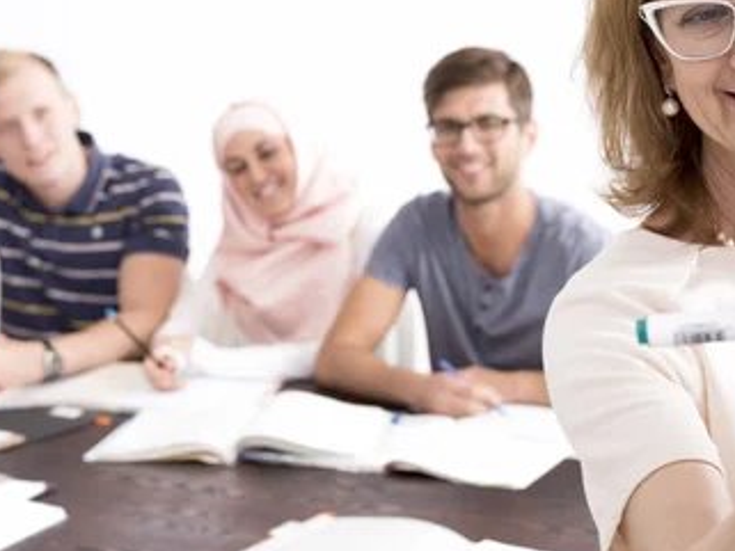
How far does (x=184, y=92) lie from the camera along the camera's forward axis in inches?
203

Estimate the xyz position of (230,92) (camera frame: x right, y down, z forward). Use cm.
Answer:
(-47, -63, 508)

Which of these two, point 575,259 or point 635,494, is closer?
point 635,494

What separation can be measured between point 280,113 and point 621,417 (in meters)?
2.25

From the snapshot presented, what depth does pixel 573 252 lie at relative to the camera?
2769mm

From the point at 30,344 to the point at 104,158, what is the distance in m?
0.54

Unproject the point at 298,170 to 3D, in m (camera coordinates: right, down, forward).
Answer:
(-0.15, -0.23, 3.19)

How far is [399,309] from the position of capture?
2836mm

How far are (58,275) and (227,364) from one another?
616 millimetres

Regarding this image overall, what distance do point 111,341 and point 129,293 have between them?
0.14 m

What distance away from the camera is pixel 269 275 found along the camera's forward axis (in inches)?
127

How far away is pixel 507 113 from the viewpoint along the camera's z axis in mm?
2749

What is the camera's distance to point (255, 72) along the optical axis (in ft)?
16.5

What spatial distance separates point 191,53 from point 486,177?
102 inches

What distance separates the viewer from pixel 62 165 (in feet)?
10.0

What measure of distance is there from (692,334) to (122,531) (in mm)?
1352

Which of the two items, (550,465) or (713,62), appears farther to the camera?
(550,465)

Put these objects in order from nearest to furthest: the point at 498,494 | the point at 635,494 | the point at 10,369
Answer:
1. the point at 635,494
2. the point at 498,494
3. the point at 10,369

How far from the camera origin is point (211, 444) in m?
2.19

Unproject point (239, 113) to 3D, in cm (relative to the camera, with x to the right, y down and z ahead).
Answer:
(-27, -35, 316)

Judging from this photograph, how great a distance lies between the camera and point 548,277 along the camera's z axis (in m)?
2.77

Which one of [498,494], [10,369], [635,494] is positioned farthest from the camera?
[10,369]

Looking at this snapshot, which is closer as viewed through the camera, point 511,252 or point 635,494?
point 635,494
